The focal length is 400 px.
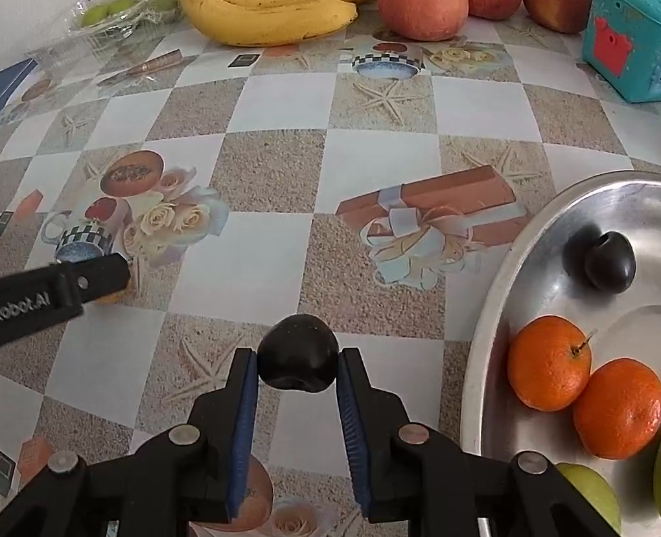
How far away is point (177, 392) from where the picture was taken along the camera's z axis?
0.166 meters

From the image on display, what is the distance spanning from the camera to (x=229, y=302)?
0.185 m

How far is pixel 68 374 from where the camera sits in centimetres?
17.4

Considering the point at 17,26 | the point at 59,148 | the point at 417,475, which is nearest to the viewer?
the point at 417,475

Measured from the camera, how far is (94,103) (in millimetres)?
292

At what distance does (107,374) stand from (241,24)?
0.278 meters

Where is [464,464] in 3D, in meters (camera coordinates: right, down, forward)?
(0.027, 0.038, 0.068)

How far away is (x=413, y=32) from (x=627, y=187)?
0.635 ft

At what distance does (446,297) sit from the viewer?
173mm

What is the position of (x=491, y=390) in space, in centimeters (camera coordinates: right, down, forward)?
(5.7, 4.3, 12.7)

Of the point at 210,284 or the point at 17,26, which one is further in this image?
the point at 17,26

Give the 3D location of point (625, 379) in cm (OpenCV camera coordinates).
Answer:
(11.0, 4.1, 11.4)

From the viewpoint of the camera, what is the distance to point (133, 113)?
10.73 inches

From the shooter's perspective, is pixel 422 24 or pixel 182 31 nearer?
pixel 422 24

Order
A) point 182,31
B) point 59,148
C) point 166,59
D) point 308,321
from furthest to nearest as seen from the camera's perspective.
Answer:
point 182,31 → point 166,59 → point 59,148 → point 308,321

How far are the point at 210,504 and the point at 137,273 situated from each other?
0.548 feet

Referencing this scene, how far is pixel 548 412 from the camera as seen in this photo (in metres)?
0.141

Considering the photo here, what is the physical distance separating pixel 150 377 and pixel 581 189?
22.0cm

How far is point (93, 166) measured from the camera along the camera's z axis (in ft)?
0.825

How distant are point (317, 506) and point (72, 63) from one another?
522 mm

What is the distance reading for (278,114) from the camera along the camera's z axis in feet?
0.793

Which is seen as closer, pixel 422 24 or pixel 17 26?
pixel 422 24

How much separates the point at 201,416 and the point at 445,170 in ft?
0.579
